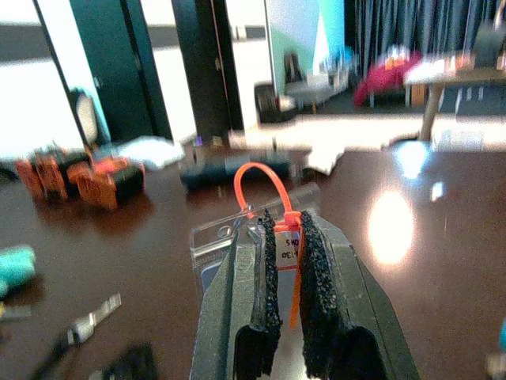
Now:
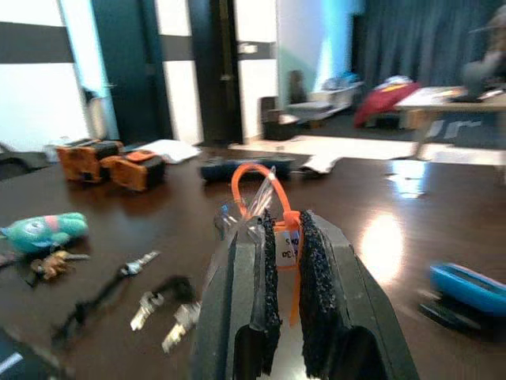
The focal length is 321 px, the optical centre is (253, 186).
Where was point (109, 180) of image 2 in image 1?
[78, 197]
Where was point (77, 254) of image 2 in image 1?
[18, 309]
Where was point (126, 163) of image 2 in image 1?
[91, 178]
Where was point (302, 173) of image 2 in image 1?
[303, 170]
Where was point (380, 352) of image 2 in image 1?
on the gripper
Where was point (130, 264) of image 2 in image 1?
[79, 324]
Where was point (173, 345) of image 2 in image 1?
out of view
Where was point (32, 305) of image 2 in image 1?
out of view
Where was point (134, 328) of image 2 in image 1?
out of view
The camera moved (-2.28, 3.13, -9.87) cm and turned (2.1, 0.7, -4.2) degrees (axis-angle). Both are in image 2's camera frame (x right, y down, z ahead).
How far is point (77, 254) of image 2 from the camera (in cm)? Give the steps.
Same point in image 1: (18, 309)
Lens distortion: small
With the camera's turn undone = (18, 309) rotated by (-2.1, -0.7, 4.2) degrees = (0, 306)
Disparity in x = 0 − 77 = -77 px
Pixels from centre = 0 − 253 = -253 px
Depth = (focal length × move right − pixels from centre × move ahead) / disparity = (321 × (-2.28) − (-253) × (-9.87)) / (-77) = (-731.88 − 2497.11) / (-77) = -3228.99 / (-77) = 41.9 cm
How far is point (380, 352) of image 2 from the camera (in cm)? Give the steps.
Same point in image 1: it moves with the camera, so can't triangulate
Depth ≈ 6.2 cm
